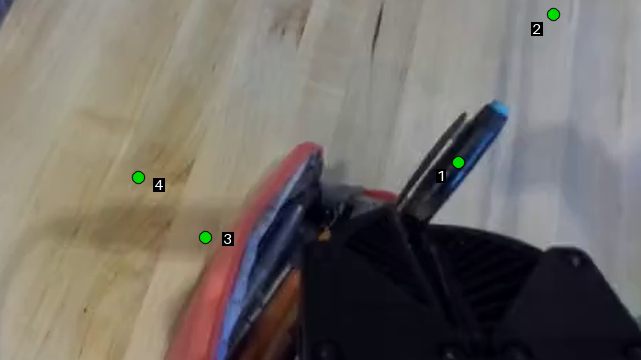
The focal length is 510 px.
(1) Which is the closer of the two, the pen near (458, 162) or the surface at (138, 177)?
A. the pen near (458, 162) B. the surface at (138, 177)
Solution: A
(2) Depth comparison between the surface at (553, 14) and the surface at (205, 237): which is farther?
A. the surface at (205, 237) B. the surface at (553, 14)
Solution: B
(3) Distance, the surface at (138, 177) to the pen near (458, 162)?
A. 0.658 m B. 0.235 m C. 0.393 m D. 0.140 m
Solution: B
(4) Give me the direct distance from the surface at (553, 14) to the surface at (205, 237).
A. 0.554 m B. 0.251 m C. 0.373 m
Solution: C
